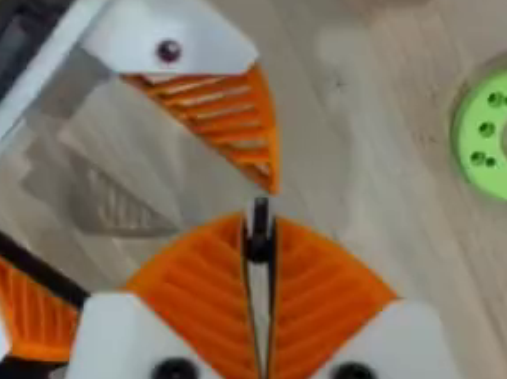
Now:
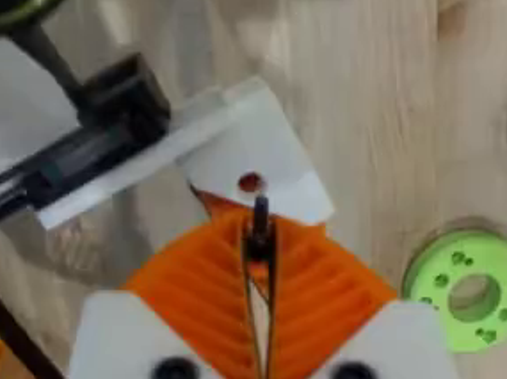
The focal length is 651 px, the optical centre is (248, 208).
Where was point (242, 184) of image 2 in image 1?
[160, 53]
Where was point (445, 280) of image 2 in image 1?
[491, 127]
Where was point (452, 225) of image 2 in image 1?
[482, 69]
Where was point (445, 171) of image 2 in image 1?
[453, 16]
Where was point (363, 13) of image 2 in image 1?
out of view
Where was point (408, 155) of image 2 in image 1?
[406, 13]
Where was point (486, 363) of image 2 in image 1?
out of view
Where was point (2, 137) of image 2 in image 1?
out of view
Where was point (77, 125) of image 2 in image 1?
out of view
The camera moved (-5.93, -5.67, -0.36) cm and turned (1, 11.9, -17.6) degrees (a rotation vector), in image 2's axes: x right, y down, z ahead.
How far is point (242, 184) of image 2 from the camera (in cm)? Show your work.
Match in image 1: (160, 53)
Lens distortion: small
Without the rotation = (160, 53) rotated by (-1, -11.9, 17.6) degrees = (72, 17)
Shift in x = 72 - 242 = -170 px
Pixels from centre = 72 - 248 = -176 px
Depth = (focal length * move right - pixels from centre * move ahead) / shift = (651 * (-5.93) - (-176) * (-0.36)) / (-170) = (-3860.43 - 63.36) / (-170) = -3923.79 / (-170) = 23.1 cm
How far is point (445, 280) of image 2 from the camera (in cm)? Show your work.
Match in image 1: (491, 127)
Lens distortion: small
Without the rotation = (491, 127) rotated by (-1, -11.9, 17.6) degrees = (358, 195)
Shift in x = 358 - 445 = -87 px
Pixels from centre = 358 - 248 = 110 px
Depth = (focal length * move right - pixels from centre * move ahead) / shift = (651 * (-5.93) - 110 * (-0.36)) / (-87) = (-3860.43 - (-39.6)) / (-87) = -3820.83 / (-87) = 43.9 cm
